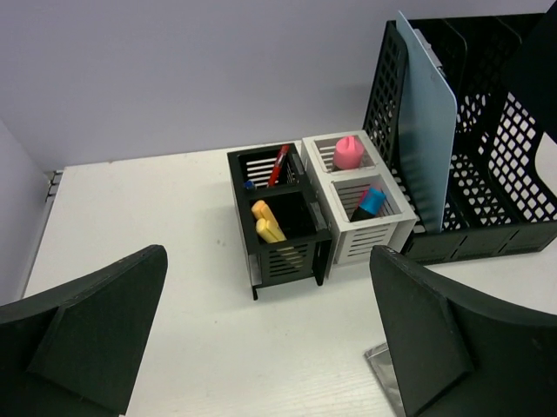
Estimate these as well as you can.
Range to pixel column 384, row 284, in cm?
12.9 centimetres
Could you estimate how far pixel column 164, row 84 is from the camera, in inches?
23.1 inches
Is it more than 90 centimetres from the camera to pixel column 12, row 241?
no
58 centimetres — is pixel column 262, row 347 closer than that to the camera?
yes
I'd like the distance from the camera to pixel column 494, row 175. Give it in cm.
64.4 centimetres
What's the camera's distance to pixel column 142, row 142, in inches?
26.3 inches
